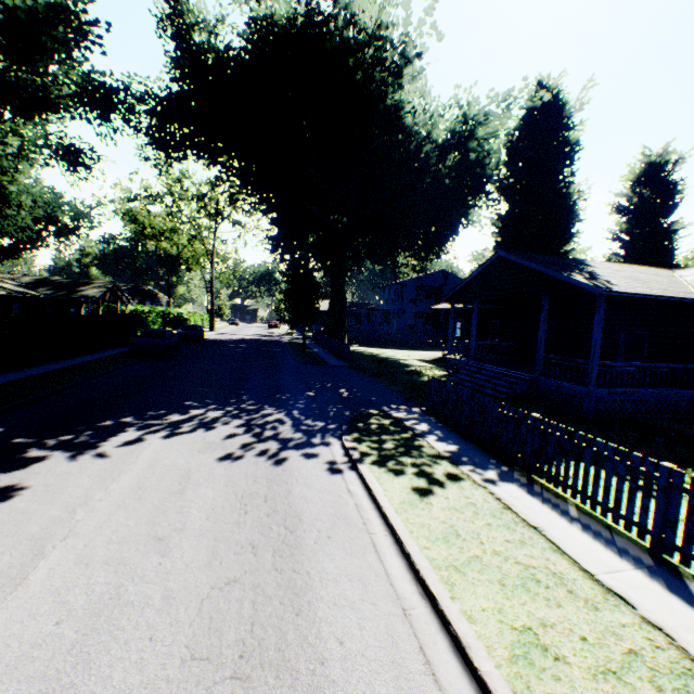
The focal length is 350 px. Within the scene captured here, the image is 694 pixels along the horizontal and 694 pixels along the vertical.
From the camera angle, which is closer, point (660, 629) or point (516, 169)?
point (660, 629)

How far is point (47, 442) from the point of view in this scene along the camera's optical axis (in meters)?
7.56

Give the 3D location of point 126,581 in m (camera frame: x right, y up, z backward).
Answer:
(-2.47, -2.62, -3.88)

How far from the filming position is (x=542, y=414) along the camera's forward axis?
40.8ft

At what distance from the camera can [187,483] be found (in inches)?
242

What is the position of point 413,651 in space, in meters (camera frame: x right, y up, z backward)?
(0.63, -2.87, -3.27)

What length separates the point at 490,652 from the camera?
3.18m

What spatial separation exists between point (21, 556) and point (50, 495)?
1601 mm

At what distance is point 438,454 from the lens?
25.9 feet

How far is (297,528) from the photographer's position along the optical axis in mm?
5043

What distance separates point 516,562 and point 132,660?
4266mm

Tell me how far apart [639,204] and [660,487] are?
30.7 meters

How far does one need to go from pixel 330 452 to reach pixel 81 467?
189 inches

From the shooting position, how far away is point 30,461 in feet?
21.8

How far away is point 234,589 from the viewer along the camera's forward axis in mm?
3863

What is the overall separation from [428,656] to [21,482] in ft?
22.4

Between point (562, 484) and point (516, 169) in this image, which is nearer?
point (562, 484)

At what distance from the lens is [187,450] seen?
757cm

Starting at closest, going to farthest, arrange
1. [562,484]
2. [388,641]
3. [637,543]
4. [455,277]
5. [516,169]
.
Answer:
[388,641], [637,543], [562,484], [516,169], [455,277]

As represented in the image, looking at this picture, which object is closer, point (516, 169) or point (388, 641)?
point (388, 641)

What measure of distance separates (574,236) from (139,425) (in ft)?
92.4

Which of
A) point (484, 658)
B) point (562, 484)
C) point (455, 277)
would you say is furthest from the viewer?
point (455, 277)

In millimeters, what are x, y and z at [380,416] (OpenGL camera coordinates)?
(1022, -2160, -10719)
